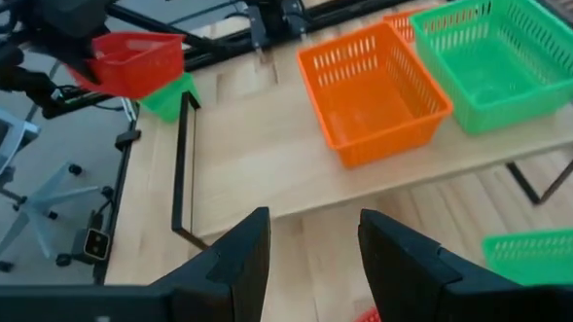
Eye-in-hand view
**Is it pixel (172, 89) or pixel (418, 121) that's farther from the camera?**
pixel (172, 89)

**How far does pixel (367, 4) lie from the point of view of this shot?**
70.9 cm

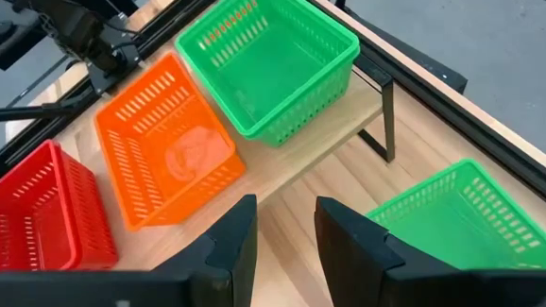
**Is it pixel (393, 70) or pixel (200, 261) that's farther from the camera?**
pixel (393, 70)

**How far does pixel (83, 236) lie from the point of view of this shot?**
26.8 cm

